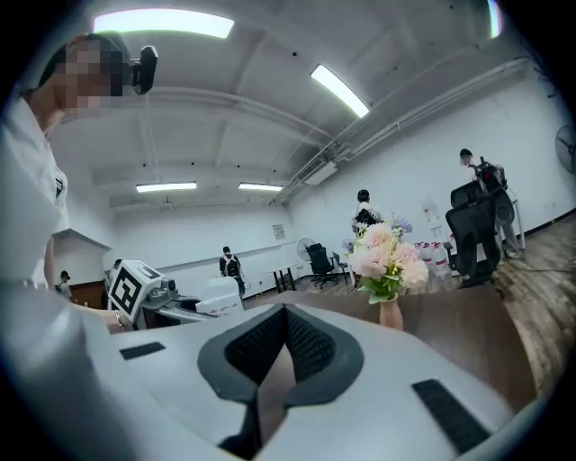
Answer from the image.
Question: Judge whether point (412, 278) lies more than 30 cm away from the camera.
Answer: No.

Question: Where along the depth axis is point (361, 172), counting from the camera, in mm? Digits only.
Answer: 2833

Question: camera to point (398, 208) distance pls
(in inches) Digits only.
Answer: 90.6

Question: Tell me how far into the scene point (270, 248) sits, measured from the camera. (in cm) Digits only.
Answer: 438.2

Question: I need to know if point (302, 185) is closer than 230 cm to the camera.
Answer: No.

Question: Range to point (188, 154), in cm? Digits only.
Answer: 208.2

